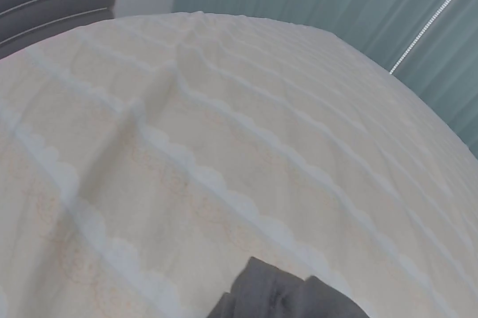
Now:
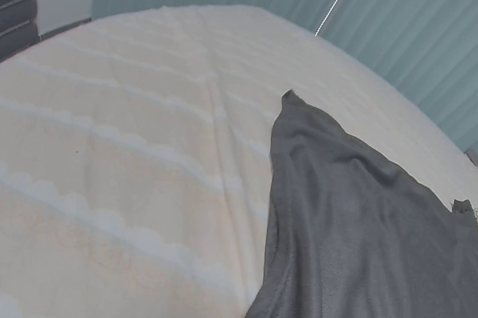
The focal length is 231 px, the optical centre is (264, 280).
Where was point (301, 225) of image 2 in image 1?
out of view
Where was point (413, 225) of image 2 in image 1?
out of view
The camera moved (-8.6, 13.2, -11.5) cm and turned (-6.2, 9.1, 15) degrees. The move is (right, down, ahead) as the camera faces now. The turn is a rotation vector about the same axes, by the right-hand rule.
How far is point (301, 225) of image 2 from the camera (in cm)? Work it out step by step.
In image 1: out of view, so can't triangulate
Depth ~ 18.0 cm
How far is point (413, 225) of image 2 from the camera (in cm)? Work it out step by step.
In image 1: out of view, so can't triangulate
Depth ~ 26.7 cm
